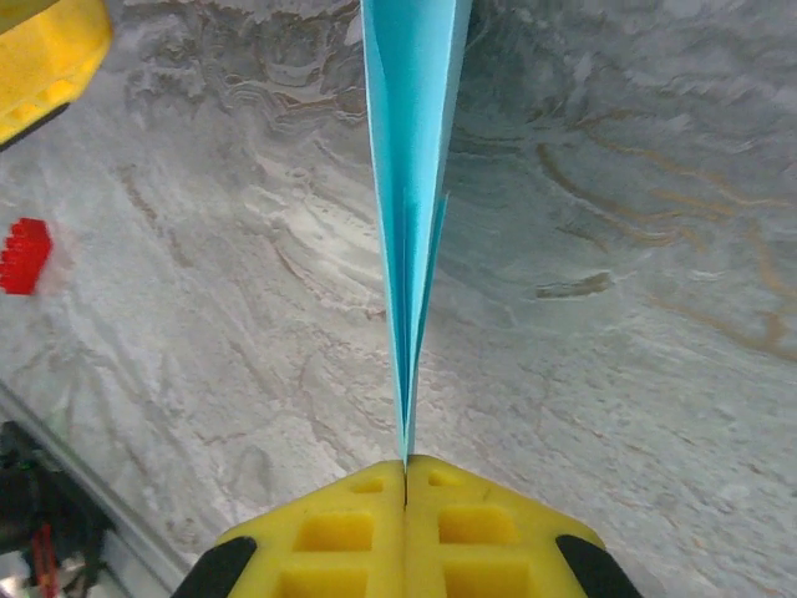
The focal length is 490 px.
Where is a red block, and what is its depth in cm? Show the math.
Location: (29, 246)
Edge pixels: (12, 293), (36, 220)
Size in pixels = sqrt((36 - 12)**2 + (293 - 220)**2) = 77 px
True size ~ 6.8 cm
Depth = focal length * true size / size in pixels = 490 * 6.8 / 77 = 43.3 cm
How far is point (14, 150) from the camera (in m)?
0.484
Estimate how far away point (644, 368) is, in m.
0.143
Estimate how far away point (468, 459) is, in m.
0.175
